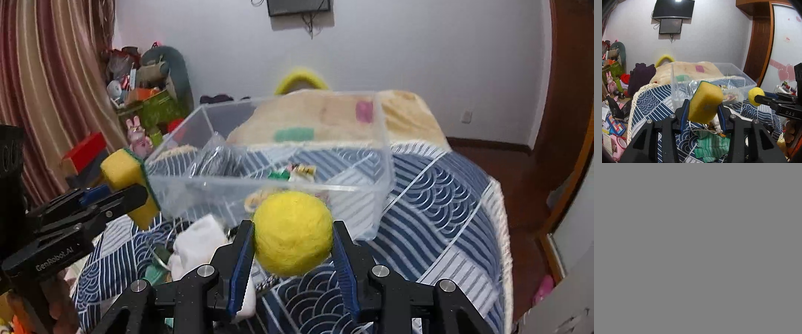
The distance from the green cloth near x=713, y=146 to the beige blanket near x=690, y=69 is 24.9 cm.
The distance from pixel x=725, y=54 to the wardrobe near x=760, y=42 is 107.1 cm.
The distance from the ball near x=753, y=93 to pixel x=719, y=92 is 11.5 cm.
